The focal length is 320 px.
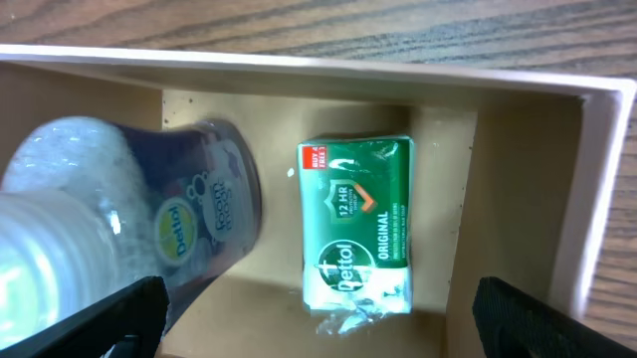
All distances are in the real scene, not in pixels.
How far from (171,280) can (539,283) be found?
0.12 metres

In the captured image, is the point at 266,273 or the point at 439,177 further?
the point at 266,273

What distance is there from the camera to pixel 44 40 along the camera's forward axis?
20.4cm

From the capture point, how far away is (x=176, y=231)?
12.1cm

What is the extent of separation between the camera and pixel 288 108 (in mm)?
180

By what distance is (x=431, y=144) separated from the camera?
0.17 metres

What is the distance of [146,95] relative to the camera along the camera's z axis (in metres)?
0.18

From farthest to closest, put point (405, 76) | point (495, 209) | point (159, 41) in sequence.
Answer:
point (159, 41), point (495, 209), point (405, 76)

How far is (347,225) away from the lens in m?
0.15

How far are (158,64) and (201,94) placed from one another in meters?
0.10

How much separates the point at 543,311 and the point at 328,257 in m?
0.10

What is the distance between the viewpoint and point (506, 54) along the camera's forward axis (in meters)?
0.16

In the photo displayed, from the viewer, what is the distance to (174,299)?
12.1cm

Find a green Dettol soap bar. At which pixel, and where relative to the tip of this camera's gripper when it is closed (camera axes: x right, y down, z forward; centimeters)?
(355, 221), offset (1.9, -1.4, 5.7)

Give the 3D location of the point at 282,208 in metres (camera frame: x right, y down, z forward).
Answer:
(-0.020, 0.018, 0.190)

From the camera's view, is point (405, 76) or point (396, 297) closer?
point (405, 76)

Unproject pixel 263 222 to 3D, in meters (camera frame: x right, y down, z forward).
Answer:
(-0.031, 0.027, 0.193)

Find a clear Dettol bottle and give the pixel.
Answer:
[189, 215]

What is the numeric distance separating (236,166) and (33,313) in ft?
0.32
